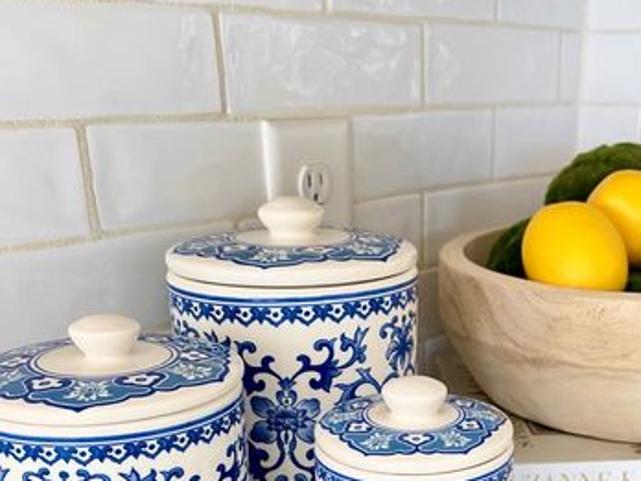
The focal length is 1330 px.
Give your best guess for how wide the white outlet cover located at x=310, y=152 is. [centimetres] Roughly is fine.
8 cm wide.
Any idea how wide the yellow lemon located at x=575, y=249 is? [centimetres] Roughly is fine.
8 cm
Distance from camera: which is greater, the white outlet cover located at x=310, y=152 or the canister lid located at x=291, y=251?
The white outlet cover is further.
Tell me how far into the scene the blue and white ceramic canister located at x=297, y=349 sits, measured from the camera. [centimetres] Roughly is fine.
I'd estimate 79 cm.
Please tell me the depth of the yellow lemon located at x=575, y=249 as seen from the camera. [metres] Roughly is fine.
Around 0.92 m.
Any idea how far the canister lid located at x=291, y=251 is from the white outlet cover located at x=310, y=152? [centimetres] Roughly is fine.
My estimate is 20 cm.
